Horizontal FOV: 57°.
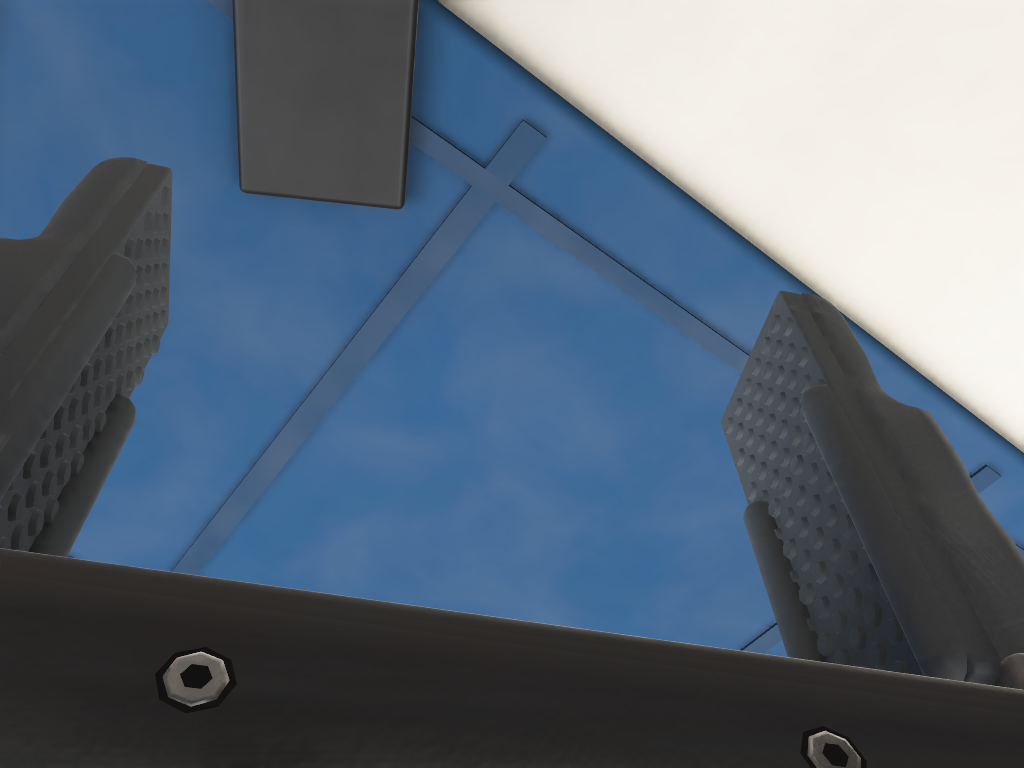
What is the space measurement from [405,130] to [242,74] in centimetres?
4.3

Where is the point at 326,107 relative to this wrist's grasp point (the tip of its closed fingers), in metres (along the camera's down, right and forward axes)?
(-0.059, -0.042, 0.090)

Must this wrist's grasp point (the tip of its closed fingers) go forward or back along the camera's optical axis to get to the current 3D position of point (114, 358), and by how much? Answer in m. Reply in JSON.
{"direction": "back", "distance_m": 0.031}

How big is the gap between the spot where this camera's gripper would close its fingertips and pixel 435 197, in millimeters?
119

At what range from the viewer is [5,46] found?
0.24 metres

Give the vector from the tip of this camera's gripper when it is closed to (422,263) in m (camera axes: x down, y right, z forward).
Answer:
(-0.022, -0.020, 0.121)

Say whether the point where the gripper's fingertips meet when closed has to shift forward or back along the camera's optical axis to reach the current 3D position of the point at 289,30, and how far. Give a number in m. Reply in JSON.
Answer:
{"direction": "forward", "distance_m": 0.079}

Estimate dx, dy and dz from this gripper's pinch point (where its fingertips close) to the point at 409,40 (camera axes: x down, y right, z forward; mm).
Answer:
(-73, -19, 81)

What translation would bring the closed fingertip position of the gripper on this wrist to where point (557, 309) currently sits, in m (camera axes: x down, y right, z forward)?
(-0.010, 0.020, 0.133)

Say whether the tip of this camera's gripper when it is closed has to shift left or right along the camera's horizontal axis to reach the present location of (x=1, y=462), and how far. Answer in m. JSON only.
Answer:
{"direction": "left", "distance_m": 0.040}

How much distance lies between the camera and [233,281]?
0.911 ft

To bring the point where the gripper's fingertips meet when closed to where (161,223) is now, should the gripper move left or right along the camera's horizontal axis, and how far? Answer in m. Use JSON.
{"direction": "left", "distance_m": 0.044}

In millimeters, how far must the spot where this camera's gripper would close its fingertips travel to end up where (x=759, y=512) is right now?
55

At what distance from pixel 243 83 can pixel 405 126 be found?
0.04 m

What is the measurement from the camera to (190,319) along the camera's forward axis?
285mm

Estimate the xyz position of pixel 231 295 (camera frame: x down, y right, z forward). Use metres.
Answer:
(-0.026, -0.084, 0.280)

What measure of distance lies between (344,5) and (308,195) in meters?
0.05

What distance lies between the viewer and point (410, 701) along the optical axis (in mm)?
61

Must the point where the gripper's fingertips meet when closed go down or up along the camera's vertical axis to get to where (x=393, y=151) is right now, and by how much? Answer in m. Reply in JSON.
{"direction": "up", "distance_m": 0.049}

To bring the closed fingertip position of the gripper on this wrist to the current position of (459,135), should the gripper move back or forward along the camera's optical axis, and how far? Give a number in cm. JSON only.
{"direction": "forward", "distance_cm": 10.1}
